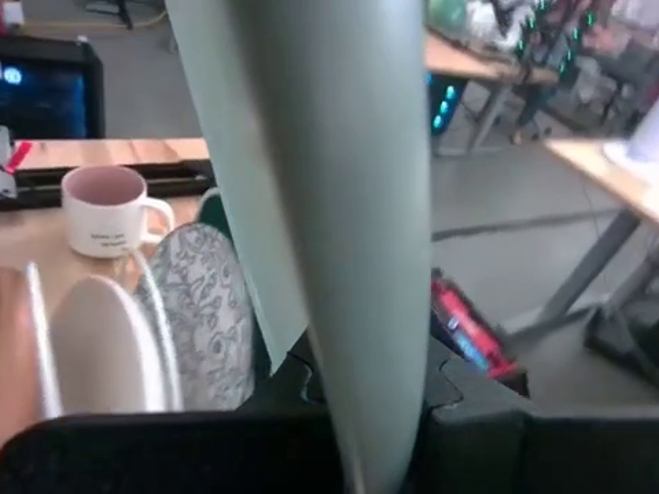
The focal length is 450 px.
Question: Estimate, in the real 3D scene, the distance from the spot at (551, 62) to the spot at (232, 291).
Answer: 3.74 m

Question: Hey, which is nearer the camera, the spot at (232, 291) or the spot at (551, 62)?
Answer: the spot at (232, 291)

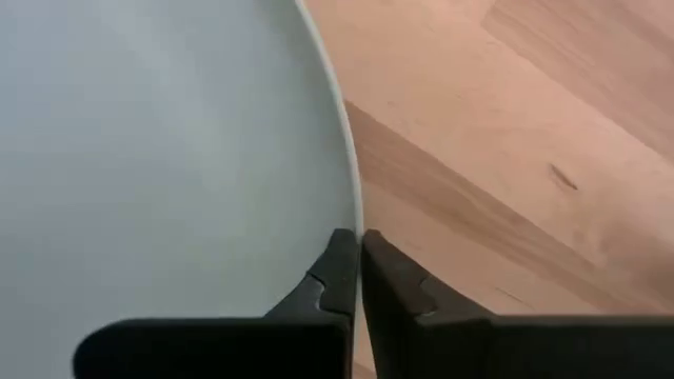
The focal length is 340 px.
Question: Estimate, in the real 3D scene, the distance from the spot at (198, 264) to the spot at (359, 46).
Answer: 0.09 m

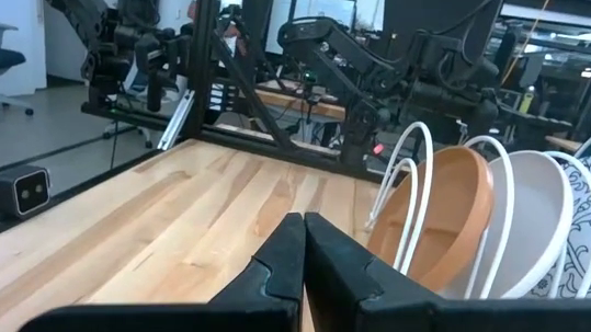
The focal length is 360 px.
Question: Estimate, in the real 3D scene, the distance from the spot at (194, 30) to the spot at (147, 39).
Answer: 0.11 m

